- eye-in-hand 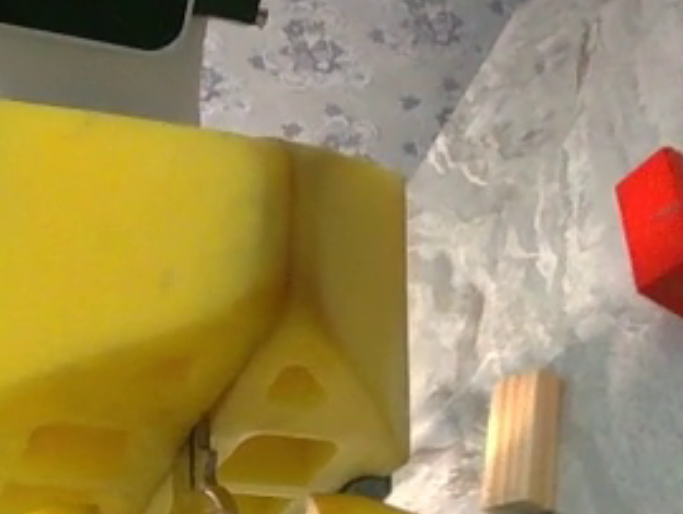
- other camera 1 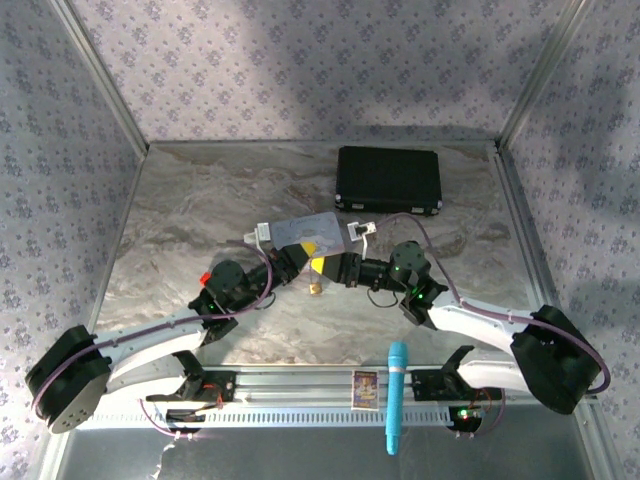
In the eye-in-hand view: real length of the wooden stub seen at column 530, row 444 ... 0.060 meters
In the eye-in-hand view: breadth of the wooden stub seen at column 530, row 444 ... 0.030 meters
